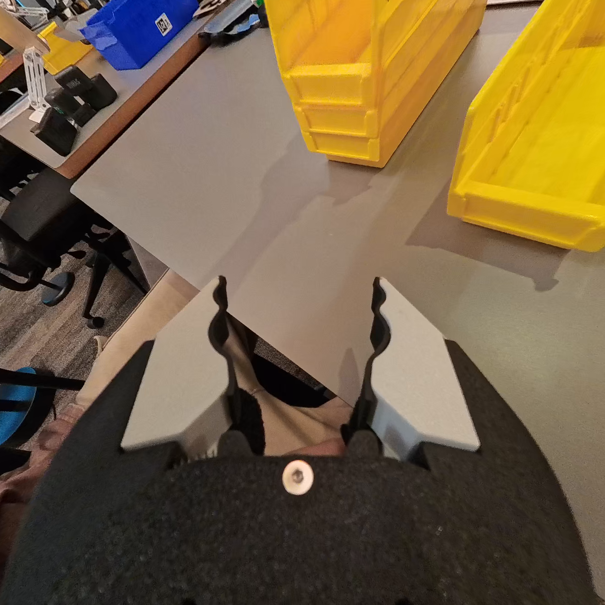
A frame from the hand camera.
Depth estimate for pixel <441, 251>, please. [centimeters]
about 23.1 cm

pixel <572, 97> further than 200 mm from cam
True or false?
true

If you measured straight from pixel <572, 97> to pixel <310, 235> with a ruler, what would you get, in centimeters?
about 28.7 cm

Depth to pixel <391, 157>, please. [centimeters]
about 29.9 cm

